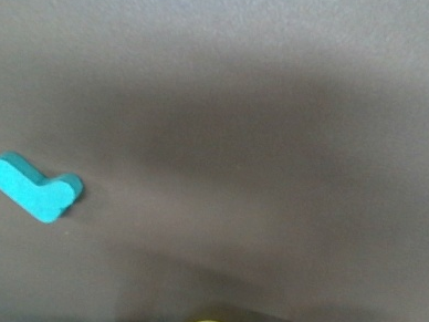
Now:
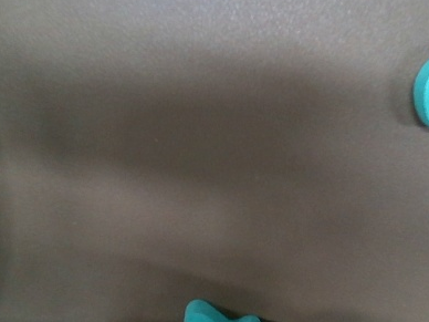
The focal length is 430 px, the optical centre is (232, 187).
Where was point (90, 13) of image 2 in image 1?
out of view
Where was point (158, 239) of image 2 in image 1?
out of view
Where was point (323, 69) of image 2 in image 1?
out of view
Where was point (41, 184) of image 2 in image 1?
out of view
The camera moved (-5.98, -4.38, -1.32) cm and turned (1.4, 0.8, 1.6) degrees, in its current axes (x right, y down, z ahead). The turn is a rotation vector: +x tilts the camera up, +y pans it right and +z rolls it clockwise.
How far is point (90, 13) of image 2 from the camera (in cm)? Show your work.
Same point in image 1: out of view, so can't triangulate
Depth by eye ≈ 11.6 cm
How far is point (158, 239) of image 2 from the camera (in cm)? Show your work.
Same point in image 1: out of view, so can't triangulate
Depth by eye ≈ 13.8 cm
